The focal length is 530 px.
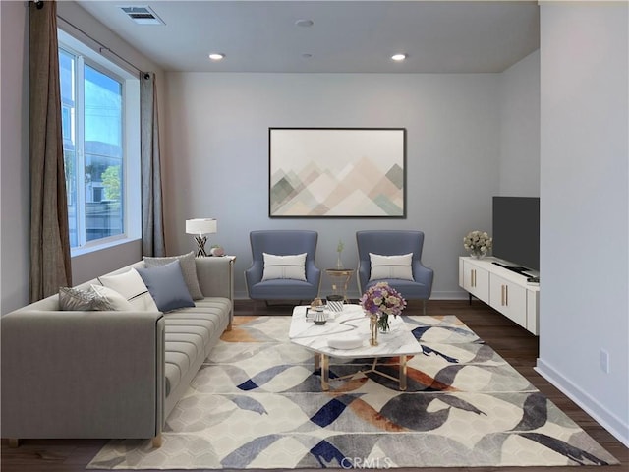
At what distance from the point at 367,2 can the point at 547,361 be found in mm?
3054

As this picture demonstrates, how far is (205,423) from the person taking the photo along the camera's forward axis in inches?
120

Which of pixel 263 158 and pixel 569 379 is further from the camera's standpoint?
pixel 263 158

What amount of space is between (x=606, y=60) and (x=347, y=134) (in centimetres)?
385

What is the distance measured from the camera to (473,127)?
6.73 m

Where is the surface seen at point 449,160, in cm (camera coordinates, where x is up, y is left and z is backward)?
(96, -172, -675)

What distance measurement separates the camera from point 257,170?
6715mm

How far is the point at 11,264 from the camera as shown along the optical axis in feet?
10.8

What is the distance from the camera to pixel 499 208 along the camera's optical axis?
19.8 feet

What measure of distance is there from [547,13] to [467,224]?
3.30m

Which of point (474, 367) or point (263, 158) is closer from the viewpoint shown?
point (474, 367)

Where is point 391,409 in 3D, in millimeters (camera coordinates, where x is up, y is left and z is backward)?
(-1063, -473, -3248)

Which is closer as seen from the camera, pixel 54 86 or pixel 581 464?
pixel 581 464

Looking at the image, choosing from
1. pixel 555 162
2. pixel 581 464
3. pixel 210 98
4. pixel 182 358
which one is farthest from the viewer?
pixel 210 98

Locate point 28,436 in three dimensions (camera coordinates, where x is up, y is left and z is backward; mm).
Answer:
(-1024, 1467, -2715)

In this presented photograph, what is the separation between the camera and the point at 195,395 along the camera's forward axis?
348cm

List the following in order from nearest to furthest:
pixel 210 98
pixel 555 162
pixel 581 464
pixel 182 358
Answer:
pixel 581 464 < pixel 182 358 < pixel 555 162 < pixel 210 98

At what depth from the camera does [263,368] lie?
13.3 feet

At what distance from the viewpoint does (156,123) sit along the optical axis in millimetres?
5938

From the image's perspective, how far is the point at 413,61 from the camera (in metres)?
6.02

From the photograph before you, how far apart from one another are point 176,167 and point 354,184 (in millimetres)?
2256

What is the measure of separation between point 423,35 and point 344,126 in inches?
73.2

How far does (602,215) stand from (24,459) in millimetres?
3381
